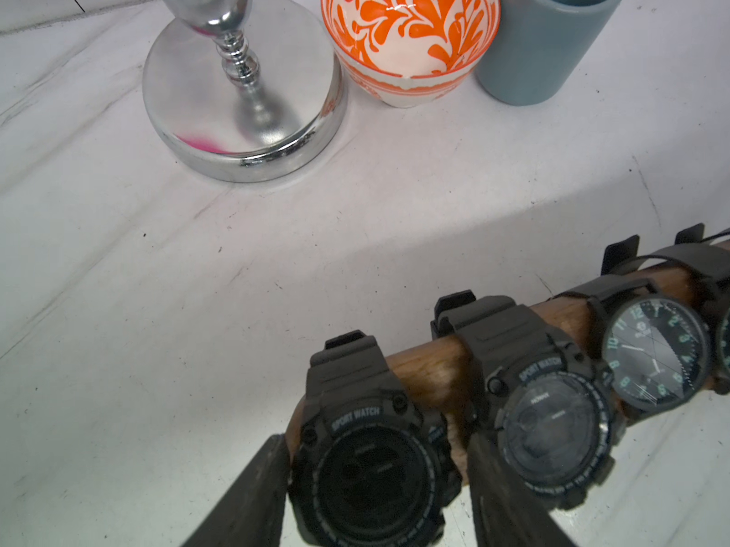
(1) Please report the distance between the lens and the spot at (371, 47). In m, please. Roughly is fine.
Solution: 0.23 m.
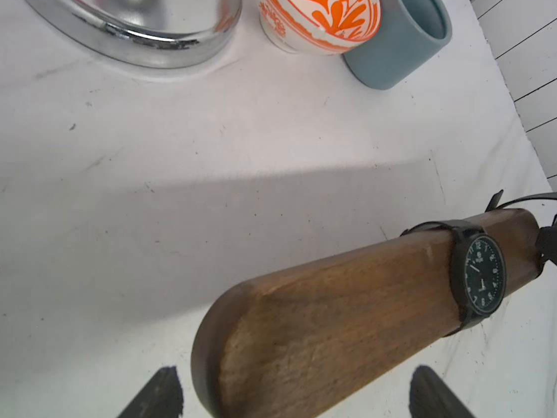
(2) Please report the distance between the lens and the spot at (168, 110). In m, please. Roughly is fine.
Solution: 0.21 m.
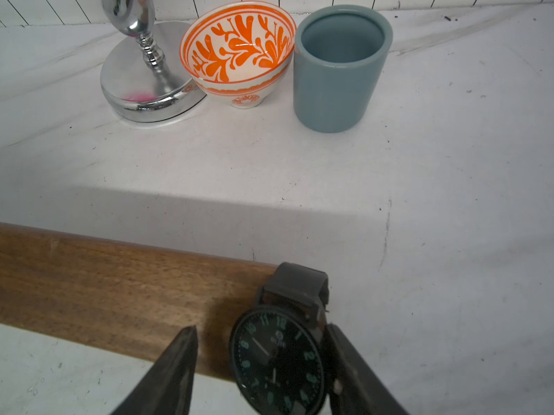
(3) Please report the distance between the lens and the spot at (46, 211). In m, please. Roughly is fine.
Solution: 0.22 m.
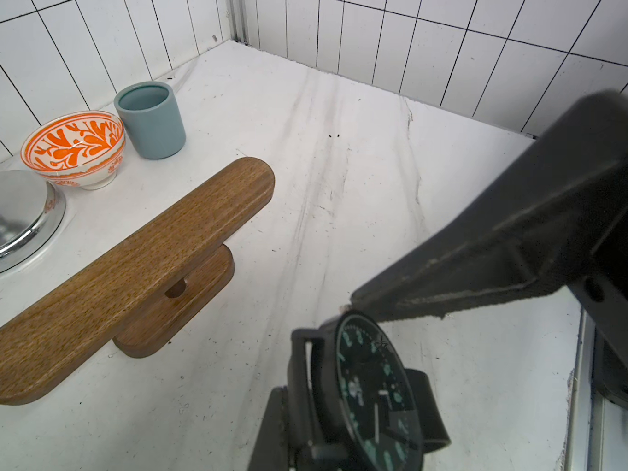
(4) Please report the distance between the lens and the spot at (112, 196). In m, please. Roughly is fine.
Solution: 0.37 m.
